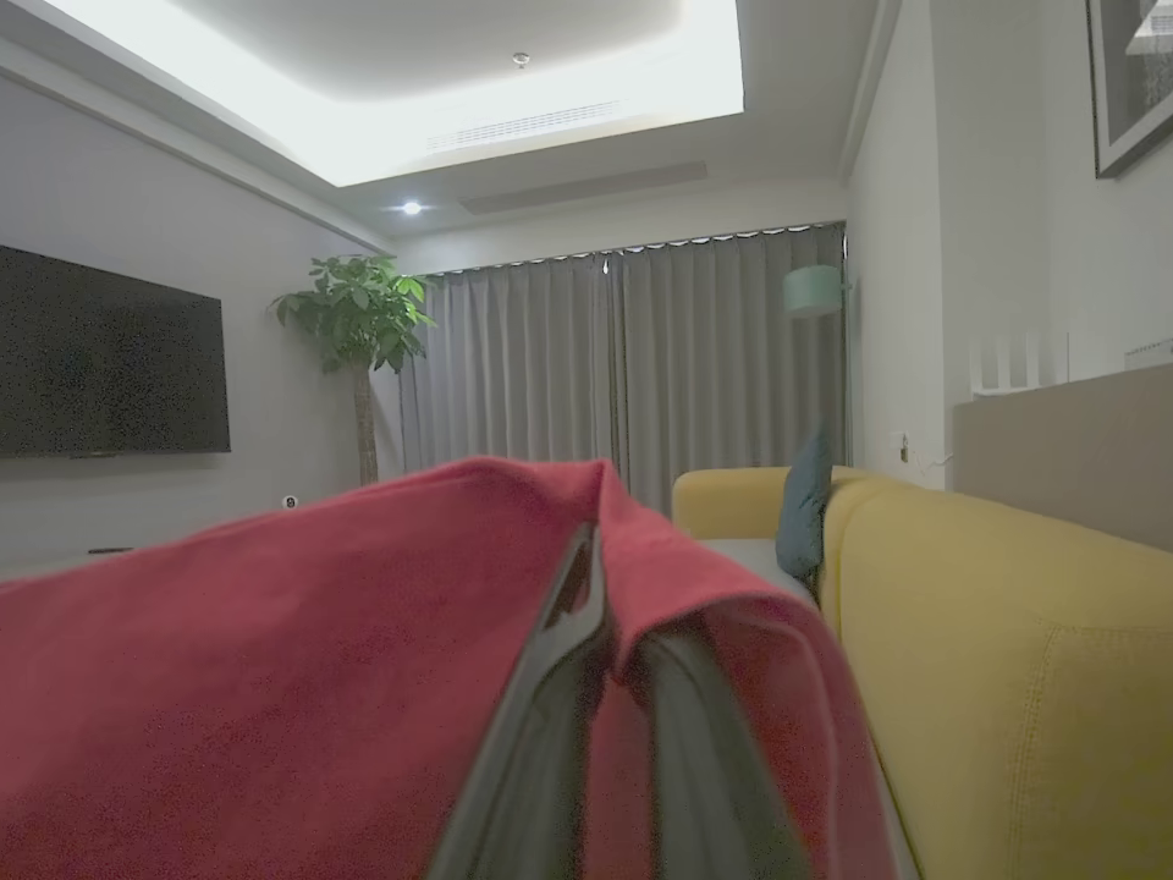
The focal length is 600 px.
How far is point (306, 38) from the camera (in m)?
2.435
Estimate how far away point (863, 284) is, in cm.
298.1
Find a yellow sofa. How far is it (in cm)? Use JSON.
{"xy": [1051, 660], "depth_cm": 49.4}
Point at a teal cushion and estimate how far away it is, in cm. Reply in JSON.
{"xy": [803, 507], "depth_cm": 183.5}
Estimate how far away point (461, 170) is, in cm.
330.3
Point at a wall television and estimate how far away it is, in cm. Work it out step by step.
Position in the image: (49, 342)
Opposite edges: (48, 257), (52, 456)
Size in the image = √((52 - 48)² + (456 - 257)²) = 199 px
Physical size ≈ 72.0 cm
Distance from the camera = focal length × physical size / size in the image = 600 × 72.0 / 199 = 217.1 cm
